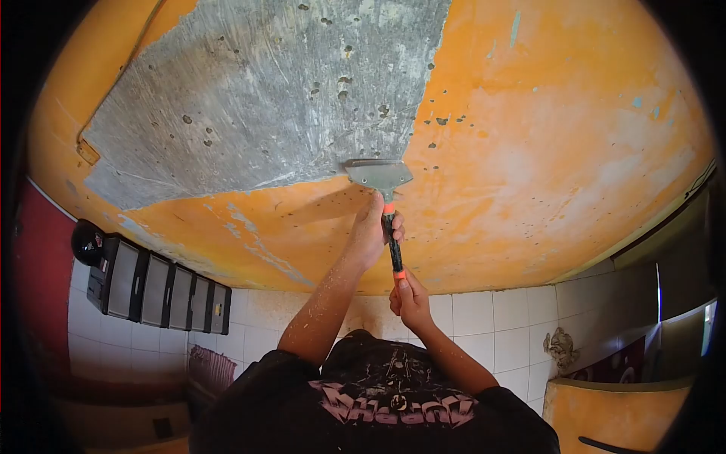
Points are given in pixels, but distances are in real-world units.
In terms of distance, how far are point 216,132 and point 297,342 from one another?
0.37 meters

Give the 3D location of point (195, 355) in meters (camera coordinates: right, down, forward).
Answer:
(-1.515, 1.052, 1.412)

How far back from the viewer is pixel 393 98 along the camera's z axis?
0.811ft

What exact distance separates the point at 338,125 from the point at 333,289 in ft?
0.84

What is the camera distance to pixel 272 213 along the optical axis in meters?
0.53

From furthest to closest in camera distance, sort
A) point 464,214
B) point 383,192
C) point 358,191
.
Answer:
1. point 464,214
2. point 358,191
3. point 383,192

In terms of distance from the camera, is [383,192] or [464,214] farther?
[464,214]

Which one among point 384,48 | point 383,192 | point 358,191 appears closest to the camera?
point 384,48

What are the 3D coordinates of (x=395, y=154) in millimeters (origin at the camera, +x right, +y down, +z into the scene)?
(42, -126, 344)

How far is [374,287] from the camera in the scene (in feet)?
4.74

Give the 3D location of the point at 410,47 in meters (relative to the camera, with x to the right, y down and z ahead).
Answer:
(0.044, -0.195, 0.180)

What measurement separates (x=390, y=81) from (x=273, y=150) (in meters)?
0.21

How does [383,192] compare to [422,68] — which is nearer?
[422,68]

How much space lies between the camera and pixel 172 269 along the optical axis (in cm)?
102.9

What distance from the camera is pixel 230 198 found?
18.01 inches

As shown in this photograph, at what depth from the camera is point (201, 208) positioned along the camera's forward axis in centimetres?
49.4

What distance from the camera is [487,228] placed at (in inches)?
23.30

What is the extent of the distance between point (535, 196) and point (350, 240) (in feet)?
1.39

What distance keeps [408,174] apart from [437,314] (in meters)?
1.28

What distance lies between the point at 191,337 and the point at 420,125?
92.46 inches

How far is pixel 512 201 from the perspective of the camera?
0.45 metres

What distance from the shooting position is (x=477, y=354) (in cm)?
125.7

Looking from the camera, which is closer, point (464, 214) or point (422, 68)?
point (422, 68)
